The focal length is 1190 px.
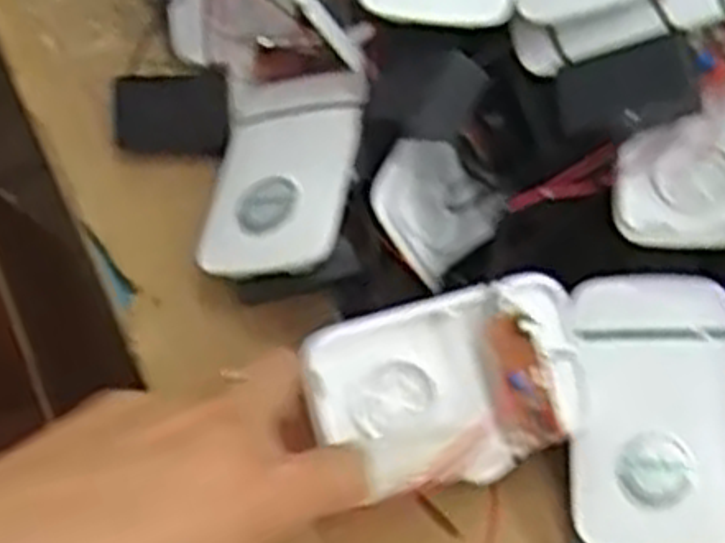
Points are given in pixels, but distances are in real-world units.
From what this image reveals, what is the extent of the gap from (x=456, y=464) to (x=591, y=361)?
68 millimetres

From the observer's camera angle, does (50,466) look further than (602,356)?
No

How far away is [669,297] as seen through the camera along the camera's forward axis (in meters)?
0.427

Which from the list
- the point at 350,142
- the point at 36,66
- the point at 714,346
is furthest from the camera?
the point at 36,66

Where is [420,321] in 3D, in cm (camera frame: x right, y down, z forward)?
(2.0, 1.7, 40.4)

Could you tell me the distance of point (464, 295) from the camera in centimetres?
40.9

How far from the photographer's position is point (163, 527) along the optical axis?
12.86 inches

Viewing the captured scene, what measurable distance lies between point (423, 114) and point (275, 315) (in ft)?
0.330

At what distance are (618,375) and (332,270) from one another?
118 mm

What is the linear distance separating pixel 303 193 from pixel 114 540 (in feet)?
0.563

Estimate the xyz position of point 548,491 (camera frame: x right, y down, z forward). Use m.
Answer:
(0.066, 0.077, 0.418)

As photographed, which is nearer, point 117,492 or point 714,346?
point 117,492

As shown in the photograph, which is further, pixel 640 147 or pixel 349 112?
pixel 349 112

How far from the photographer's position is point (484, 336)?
404mm

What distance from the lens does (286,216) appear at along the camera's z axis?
450 millimetres

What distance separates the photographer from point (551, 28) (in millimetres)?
439

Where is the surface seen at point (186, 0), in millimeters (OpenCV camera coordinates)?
(-76, -117, 515)

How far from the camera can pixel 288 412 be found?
38.6cm

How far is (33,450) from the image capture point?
33.9 cm

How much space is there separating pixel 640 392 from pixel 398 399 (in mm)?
86

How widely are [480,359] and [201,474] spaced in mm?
112

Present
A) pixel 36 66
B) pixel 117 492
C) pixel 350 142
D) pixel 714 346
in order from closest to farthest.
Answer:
pixel 117 492 → pixel 714 346 → pixel 350 142 → pixel 36 66

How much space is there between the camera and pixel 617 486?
0.410 meters
